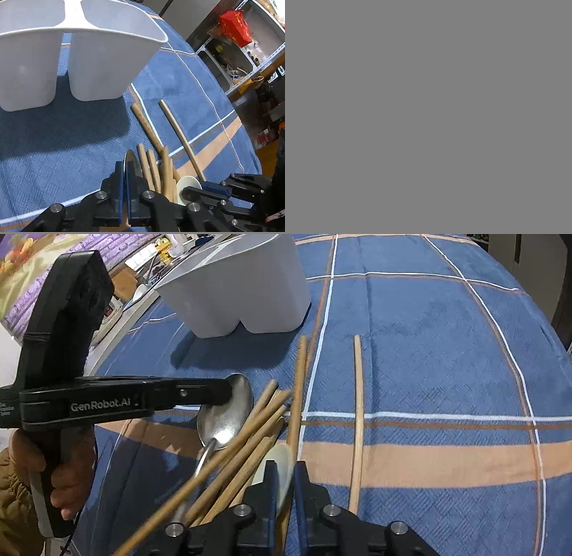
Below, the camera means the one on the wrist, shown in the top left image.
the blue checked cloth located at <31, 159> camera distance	9.4cm.
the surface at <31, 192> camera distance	8.1cm.
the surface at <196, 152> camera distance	19.7cm.
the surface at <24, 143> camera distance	9.6cm.
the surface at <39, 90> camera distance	10.2cm.
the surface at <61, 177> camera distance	10.2cm.
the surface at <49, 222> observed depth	4.2cm.
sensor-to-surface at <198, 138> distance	21.4cm.
